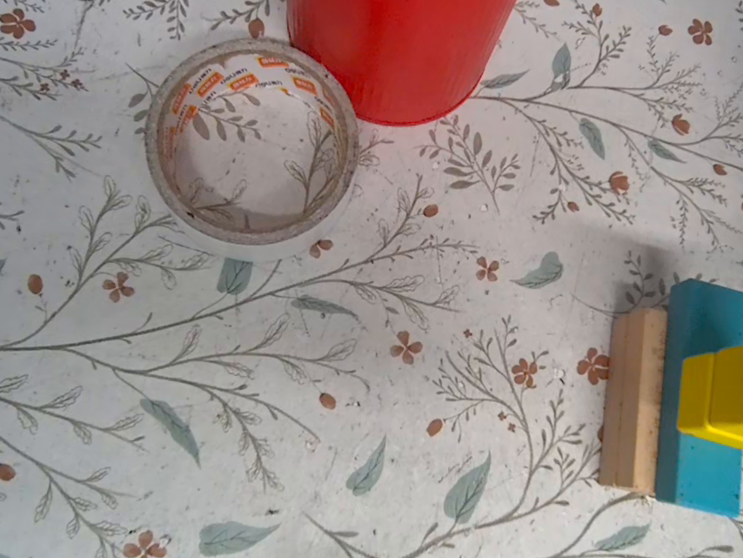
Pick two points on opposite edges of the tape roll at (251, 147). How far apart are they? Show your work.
True size ≈ 9.0 cm
Edges: (155, 184), (349, 101)
Size in the image = √((349 − 155)² + (184 − 101)²) = 211 px
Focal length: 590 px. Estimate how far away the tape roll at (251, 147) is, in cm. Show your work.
Distance from the camera = focal length × true size ÷ size in the image = 590 × 9.0 ÷ 211 = 25.2 cm
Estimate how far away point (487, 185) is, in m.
0.297
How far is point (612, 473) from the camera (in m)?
0.265
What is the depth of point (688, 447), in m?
0.239
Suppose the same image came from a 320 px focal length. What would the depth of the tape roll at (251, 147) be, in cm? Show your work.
Distance from the camera = focal length × true size ÷ size in the image = 320 × 9.0 ÷ 211 = 13.6 cm
